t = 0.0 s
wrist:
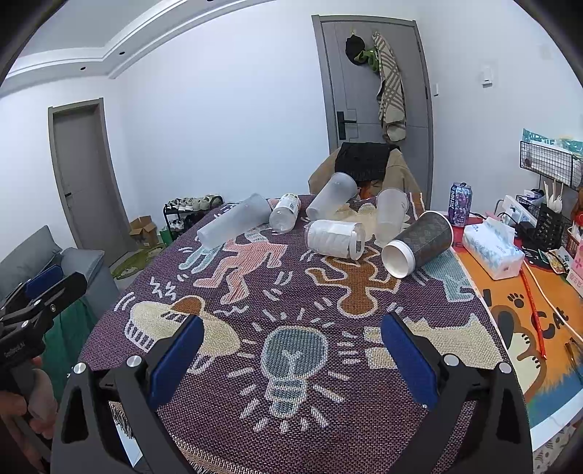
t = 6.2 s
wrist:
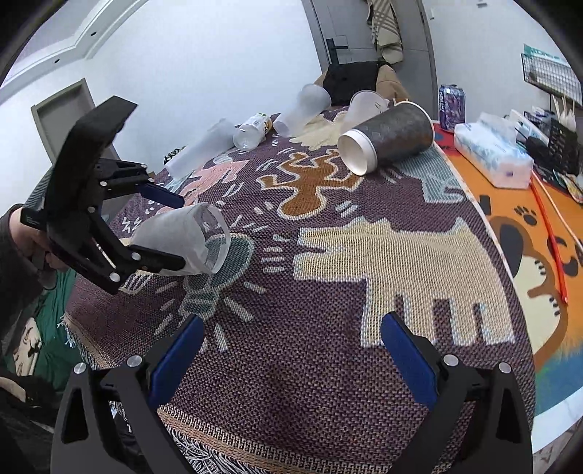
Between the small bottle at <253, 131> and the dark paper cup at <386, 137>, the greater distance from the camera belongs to the small bottle.
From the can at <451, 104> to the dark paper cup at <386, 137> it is 283 mm.
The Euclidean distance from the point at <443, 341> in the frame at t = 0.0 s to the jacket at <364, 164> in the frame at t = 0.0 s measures 952 mm.
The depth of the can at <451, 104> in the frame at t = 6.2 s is 304 mm.
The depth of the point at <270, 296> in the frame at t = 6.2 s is 182 mm.
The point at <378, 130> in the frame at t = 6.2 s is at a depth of 237 mm.
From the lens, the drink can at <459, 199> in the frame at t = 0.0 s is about 439 mm away.
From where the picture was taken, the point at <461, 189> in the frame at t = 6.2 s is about 208 mm away.
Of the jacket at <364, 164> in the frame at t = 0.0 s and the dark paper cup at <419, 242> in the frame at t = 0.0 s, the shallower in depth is the dark paper cup.
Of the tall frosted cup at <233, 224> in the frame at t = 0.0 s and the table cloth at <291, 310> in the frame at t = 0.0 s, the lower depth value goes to the table cloth.
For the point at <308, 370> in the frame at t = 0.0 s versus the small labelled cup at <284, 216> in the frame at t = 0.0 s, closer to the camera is the point at <308, 370> in the frame at t = 0.0 s.
